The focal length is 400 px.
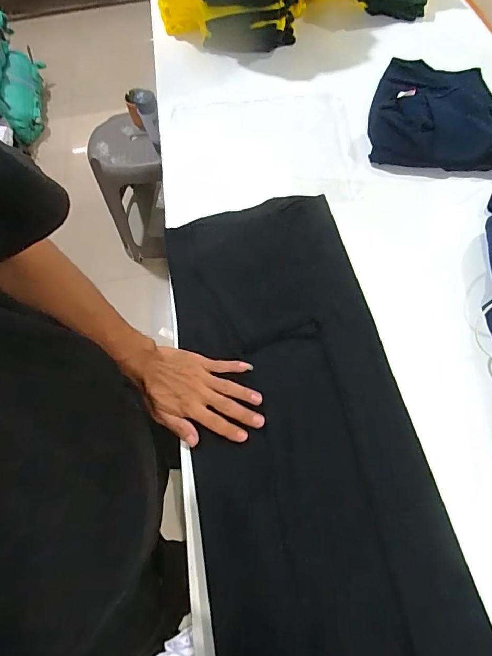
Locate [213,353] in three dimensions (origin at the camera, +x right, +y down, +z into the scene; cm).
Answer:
(-4.6, 3.3, 59.7)

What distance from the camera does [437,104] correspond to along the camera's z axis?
2.246 feet

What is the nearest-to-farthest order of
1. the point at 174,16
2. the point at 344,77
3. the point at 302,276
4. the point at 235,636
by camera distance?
the point at 235,636, the point at 302,276, the point at 344,77, the point at 174,16

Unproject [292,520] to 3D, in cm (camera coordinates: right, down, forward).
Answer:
(6.0, 23.3, 53.4)

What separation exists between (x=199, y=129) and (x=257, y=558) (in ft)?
2.67

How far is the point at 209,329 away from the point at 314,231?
242mm

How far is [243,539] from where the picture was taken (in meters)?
0.53

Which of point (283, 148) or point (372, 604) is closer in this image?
point (372, 604)

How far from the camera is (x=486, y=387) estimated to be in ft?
1.82

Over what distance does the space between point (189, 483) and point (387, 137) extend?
0.66m

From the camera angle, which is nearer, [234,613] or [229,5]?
[234,613]

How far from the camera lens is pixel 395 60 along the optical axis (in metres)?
0.77

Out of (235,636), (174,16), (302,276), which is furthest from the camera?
(174,16)

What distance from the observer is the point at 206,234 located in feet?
2.19

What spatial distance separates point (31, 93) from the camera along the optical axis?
1.96 metres

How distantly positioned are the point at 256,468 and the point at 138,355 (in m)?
0.21

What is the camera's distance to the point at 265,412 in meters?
0.56

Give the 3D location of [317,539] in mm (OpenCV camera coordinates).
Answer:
(88, 251, 526)

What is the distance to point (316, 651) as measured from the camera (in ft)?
1.58

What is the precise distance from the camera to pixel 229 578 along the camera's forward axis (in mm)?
518

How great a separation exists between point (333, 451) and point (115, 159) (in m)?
1.14

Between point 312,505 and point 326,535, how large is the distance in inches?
1.39

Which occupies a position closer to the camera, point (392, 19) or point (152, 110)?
point (392, 19)
